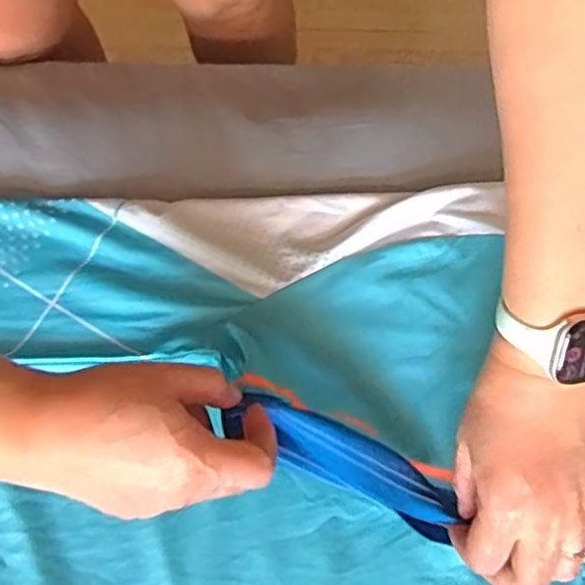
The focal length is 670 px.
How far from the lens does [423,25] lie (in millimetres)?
1118

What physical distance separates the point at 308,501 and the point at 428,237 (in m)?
0.200

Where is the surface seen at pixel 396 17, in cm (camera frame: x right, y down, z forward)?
(18.6, -49.3, 115.5)

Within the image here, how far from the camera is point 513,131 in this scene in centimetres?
29.3

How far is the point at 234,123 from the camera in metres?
0.546

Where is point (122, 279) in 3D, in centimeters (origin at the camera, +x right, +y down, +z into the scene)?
(-12.3, -1.1, 50.7)

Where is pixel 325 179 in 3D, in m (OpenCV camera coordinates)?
(0.027, -0.087, 0.511)

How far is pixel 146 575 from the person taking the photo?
17.31 inches

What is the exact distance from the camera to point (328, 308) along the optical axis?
0.474 metres

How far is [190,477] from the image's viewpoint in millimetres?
355

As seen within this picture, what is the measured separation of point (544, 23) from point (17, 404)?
0.286 meters

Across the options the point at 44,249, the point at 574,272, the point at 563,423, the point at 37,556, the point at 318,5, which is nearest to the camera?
the point at 574,272

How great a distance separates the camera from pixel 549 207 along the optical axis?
0.960 feet

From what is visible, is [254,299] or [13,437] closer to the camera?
[13,437]

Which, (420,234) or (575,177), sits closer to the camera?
(575,177)

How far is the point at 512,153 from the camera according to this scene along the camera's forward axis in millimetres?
298

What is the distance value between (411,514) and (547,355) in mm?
150

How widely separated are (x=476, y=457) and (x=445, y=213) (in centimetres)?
19.2

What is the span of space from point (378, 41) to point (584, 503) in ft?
3.156

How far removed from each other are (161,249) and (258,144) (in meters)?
0.112

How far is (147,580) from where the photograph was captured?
438mm

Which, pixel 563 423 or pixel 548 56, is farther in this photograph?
pixel 563 423

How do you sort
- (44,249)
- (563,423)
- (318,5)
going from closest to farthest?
(563,423), (44,249), (318,5)
